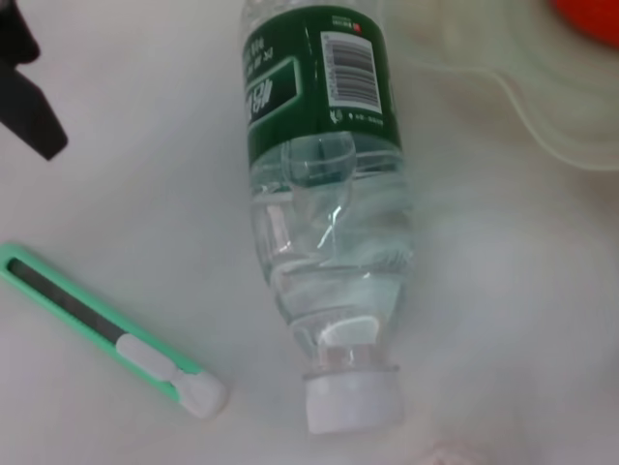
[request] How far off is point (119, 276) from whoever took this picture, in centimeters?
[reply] 25.9 centimeters
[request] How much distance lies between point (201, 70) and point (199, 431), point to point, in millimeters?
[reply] 170 millimeters
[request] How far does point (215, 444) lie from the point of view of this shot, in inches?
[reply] 8.9 inches
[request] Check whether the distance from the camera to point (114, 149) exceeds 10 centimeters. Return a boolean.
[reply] True
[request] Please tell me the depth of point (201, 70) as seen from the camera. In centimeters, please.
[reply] 29.1 centimeters
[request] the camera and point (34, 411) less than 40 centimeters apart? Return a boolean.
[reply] True
